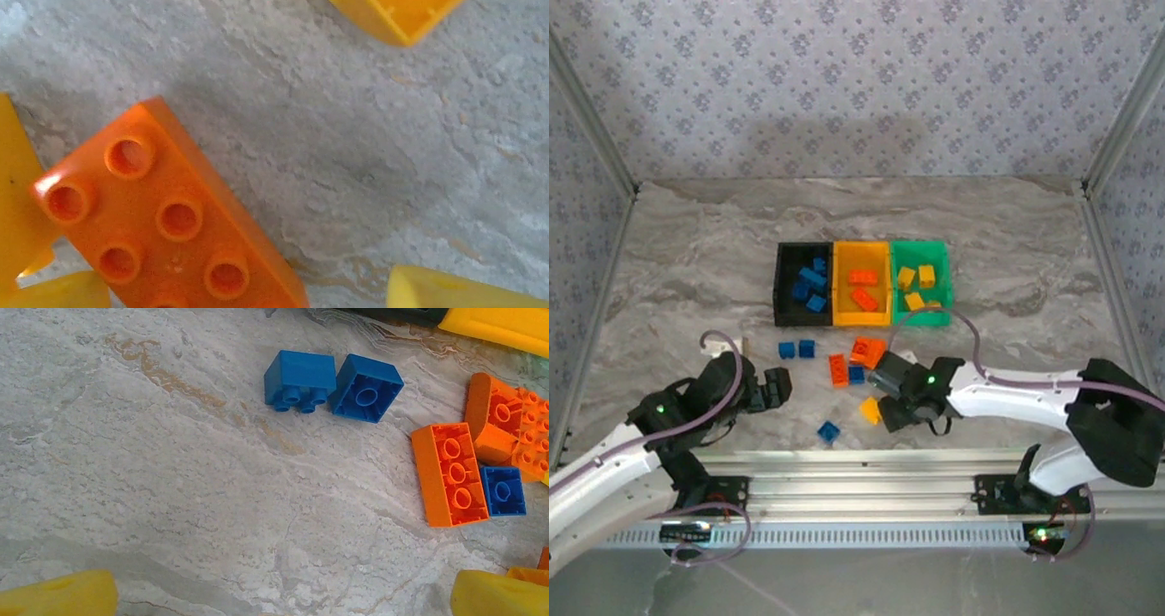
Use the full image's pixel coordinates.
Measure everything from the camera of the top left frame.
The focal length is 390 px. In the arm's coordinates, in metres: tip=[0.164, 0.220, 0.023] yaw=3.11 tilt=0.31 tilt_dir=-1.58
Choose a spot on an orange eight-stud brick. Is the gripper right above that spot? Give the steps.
Orange eight-stud brick: at (172, 249)
Where the gripper would land: (248, 287)
Error right in the picture ≈ -0.015 m
Error up in the picture ≈ 0.014 m
Picture right, in the arm's axes = (cos(yaw), sin(yaw)) = (cos(3.11), sin(3.11)) = (-1.000, 0.032)
Picture up, in the arm's axes = (-sin(yaw), cos(yaw)) = (-0.032, -1.000)
Move = error right × picture right + error up × picture up = -0.015 × (-1.000, 0.032) + 0.014 × (-0.032, -1.000) = (0.015, -0.014) m
Goal = tip + move = (0.164, 0.220) + (0.015, -0.014) = (0.179, 0.206) m
Length of the move = √(0.015² + (-0.014)²) = 0.021 m
Lined up (within 0.02 m)? 0.021 ≥ 0.02, so no
